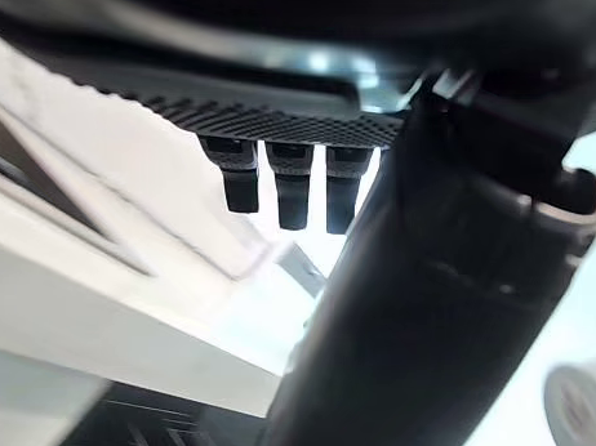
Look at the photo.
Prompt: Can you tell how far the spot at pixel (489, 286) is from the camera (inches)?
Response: 2.1

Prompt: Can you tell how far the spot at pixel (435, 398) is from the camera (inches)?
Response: 2.5

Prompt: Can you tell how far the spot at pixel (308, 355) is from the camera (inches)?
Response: 2.8

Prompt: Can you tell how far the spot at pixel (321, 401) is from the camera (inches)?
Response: 2.8

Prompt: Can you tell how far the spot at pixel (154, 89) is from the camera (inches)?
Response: 2.6

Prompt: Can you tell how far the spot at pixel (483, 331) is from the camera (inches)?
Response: 2.2

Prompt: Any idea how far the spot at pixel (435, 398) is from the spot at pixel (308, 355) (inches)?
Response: 0.9

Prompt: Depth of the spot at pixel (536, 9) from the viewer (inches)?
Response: 1.6

